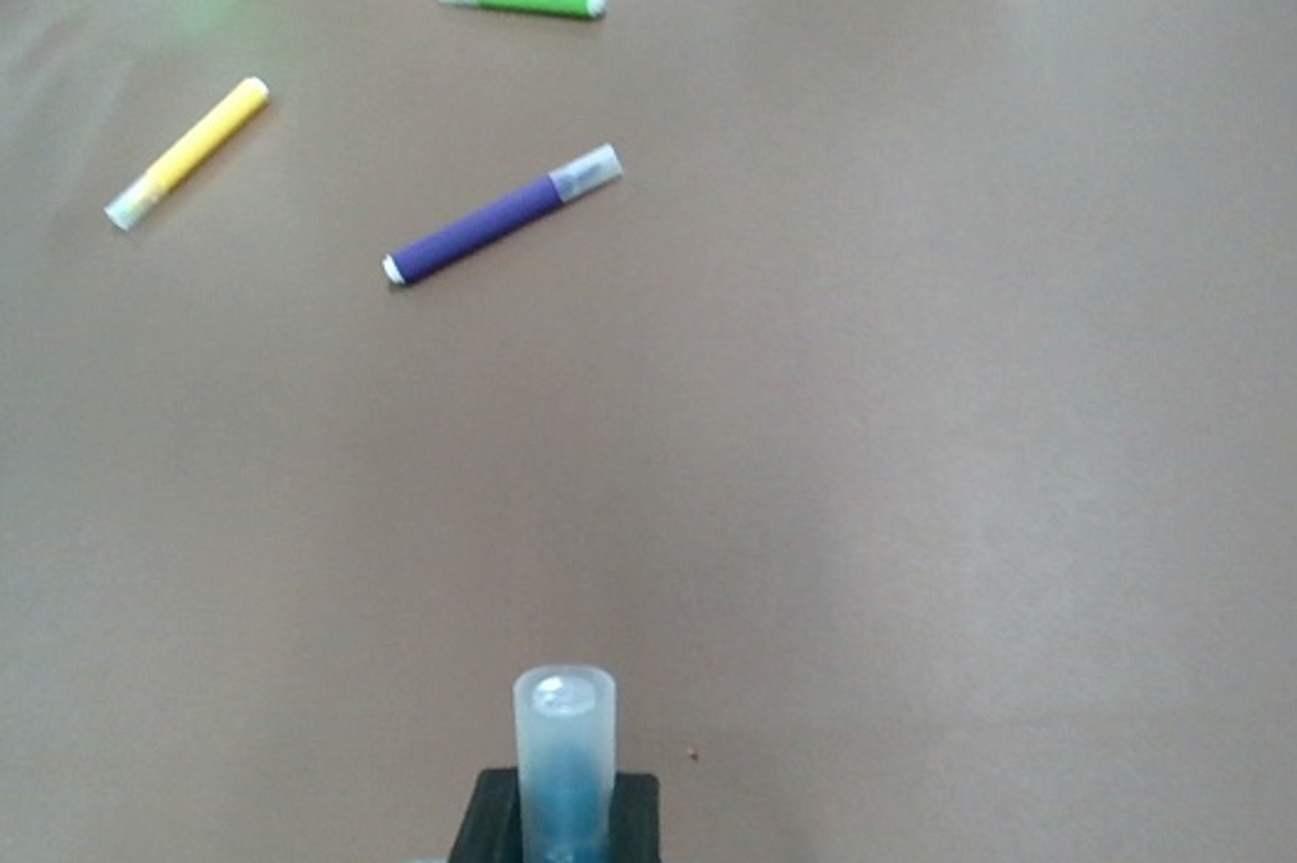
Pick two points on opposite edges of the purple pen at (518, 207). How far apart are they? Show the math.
Physical span ≈ 13.1 cm
Edge pixels: (387, 276), (615, 158)
Span in pixels = √((615 − 387)² + (276 − 158)²) = 257 px
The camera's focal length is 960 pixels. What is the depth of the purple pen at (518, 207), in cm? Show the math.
Depth = focal length × physical span ÷ span in pixels = 960 × 13.1 ÷ 257 = 48.9 cm
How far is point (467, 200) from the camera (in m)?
0.51
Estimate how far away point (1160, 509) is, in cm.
32.6
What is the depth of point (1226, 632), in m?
0.30
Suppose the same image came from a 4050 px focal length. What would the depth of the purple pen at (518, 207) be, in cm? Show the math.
Depth = focal length × physical span ÷ span in pixels = 4050 × 13.1 ÷ 257 = 206.4 cm
